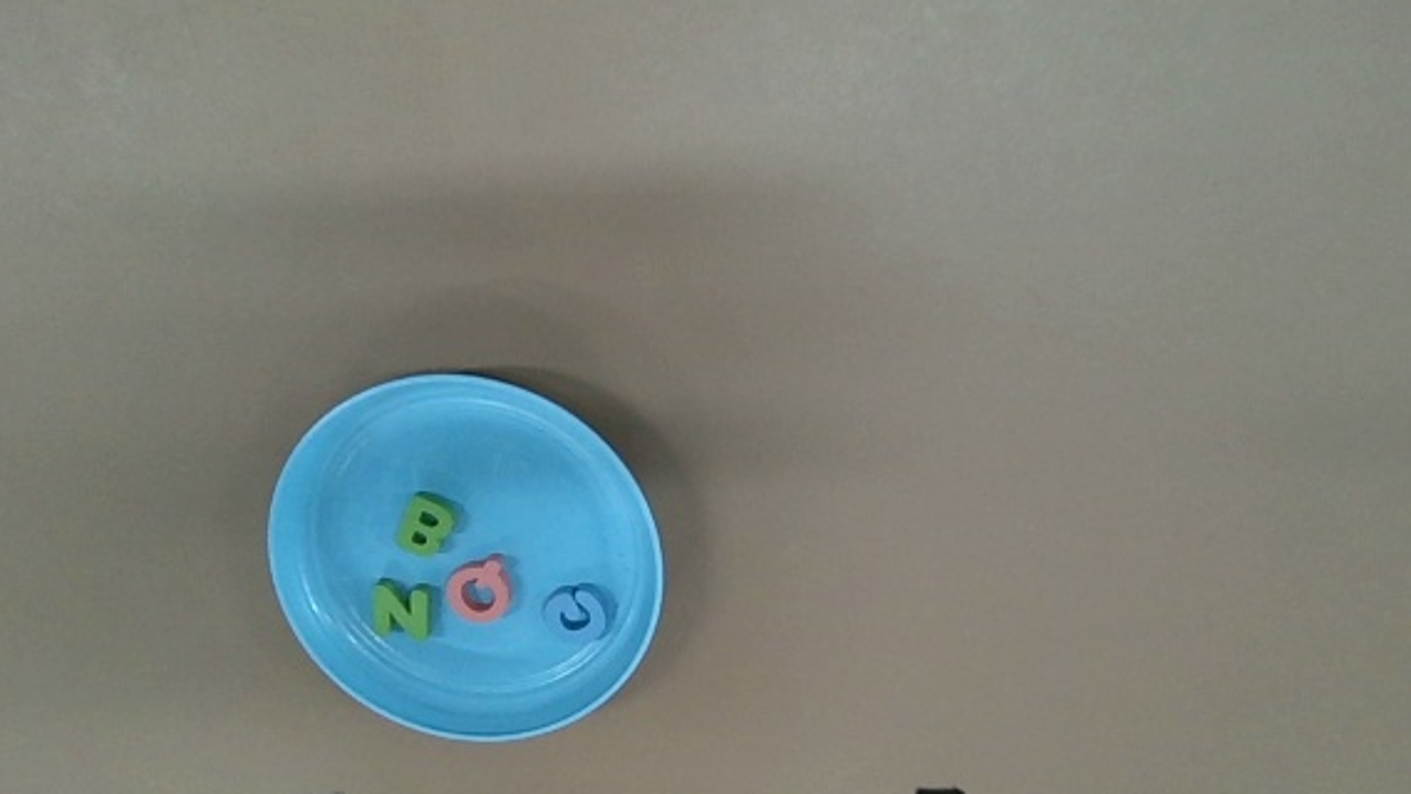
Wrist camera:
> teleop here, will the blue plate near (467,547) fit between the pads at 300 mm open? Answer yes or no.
yes
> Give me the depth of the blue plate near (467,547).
0.493 m
